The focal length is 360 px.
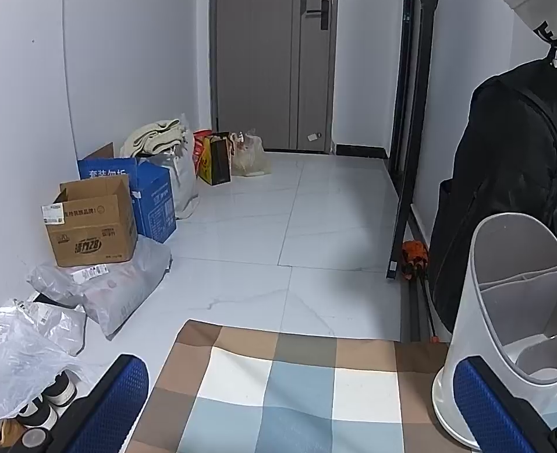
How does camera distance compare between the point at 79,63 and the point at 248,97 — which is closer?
the point at 79,63

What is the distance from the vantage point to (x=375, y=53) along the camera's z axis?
2092 millimetres

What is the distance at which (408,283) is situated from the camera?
109.5cm

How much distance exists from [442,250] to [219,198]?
4.223 feet

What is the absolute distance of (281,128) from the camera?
2451 mm

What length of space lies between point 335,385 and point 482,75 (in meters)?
0.863

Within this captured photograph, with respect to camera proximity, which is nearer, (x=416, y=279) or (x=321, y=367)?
(x=321, y=367)

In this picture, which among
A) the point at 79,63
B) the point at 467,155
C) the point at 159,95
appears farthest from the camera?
the point at 159,95

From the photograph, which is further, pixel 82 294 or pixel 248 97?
pixel 248 97

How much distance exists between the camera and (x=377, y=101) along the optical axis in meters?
2.238

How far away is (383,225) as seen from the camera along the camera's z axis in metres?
1.498

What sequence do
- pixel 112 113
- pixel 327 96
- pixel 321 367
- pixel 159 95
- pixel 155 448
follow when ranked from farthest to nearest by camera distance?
pixel 327 96 → pixel 159 95 → pixel 112 113 → pixel 321 367 → pixel 155 448

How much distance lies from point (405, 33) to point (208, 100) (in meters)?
1.369

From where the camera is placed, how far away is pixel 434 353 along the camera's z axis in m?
0.338

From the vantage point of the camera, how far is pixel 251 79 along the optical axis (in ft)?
7.586

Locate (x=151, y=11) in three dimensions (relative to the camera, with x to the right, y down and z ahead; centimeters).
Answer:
(-65.1, -110.1, 150.7)

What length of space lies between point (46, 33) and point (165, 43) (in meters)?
0.978

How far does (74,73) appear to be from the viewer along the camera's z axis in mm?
1046

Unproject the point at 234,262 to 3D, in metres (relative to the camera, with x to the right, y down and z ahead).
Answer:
(-0.153, 0.124, 1.246)

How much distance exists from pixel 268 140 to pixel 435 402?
2.379 meters

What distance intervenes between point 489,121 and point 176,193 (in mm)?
1232

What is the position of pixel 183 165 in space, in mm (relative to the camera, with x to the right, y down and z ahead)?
(-400, -258, 1456)

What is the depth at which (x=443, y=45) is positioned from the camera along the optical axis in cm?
106.5
